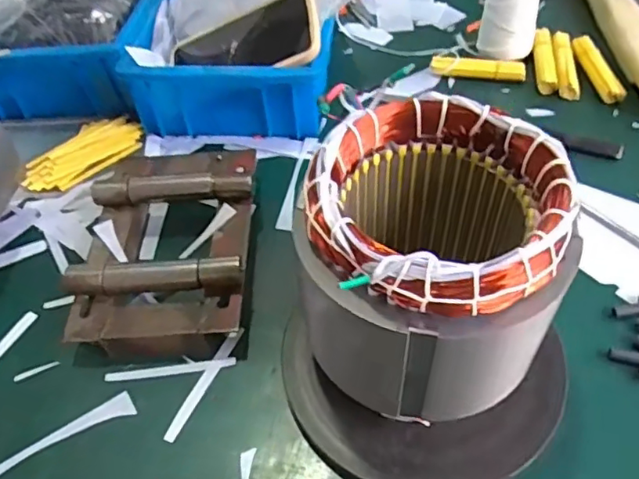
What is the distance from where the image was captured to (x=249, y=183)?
487 mm

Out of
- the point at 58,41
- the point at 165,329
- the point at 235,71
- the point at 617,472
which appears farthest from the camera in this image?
the point at 58,41

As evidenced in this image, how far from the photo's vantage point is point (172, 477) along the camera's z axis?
391 mm

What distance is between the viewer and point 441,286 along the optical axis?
26.0 centimetres

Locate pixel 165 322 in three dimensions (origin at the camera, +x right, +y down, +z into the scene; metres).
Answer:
(-0.115, 0.062, 0.427)

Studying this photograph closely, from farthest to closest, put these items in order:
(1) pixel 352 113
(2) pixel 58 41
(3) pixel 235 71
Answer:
(2) pixel 58 41, (3) pixel 235 71, (1) pixel 352 113

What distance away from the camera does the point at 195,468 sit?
0.40 metres

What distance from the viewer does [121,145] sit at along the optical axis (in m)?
0.60

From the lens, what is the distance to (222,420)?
412 millimetres

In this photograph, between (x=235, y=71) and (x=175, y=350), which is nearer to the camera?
(x=175, y=350)

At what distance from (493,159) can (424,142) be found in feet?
0.14

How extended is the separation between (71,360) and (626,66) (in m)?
0.61

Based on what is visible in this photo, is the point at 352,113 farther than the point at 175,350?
No

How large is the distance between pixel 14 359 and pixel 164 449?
149mm

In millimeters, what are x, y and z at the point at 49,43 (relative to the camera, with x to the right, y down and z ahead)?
(-284, -207, 601)

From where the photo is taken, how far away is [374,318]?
0.917 ft

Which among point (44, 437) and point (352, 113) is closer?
point (352, 113)

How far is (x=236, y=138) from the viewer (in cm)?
58.9

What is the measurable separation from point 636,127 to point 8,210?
24.31 inches

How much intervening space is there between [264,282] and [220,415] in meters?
0.12

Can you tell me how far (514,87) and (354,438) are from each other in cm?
43.0

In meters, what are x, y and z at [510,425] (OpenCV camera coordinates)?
(0.125, 0.121, 0.372)

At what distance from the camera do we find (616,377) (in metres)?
0.40
